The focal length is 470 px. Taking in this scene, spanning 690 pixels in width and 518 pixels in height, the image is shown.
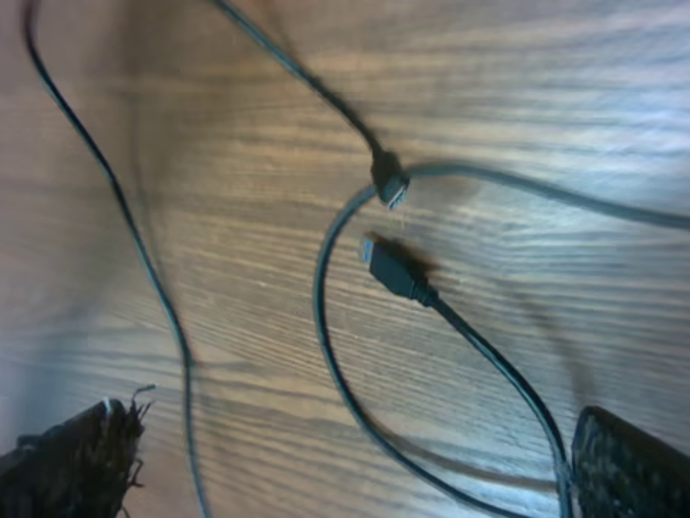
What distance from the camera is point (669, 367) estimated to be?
6.02 inches

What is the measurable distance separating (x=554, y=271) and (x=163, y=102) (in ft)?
0.79

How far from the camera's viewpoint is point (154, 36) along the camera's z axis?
0.929 ft

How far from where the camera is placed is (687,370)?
15.0cm

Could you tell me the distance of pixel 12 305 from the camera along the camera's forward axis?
1.414 feet

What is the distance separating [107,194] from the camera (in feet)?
1.08

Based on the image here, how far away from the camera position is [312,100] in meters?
0.22

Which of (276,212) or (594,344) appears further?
(276,212)

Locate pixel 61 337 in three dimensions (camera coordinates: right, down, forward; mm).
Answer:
(-231, 64, 385)

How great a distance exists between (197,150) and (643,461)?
0.848 ft

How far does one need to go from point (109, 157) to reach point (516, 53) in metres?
0.27

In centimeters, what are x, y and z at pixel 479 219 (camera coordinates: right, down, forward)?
(5.4, -1.6, 18.5)

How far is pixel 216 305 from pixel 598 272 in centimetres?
20.2

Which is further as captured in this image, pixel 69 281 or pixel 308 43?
pixel 69 281

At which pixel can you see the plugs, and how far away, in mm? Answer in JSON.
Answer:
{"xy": [391, 266], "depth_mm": 199}

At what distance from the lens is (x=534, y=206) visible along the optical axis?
17.2 cm

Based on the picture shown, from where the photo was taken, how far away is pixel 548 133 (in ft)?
0.55

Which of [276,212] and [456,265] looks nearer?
[456,265]
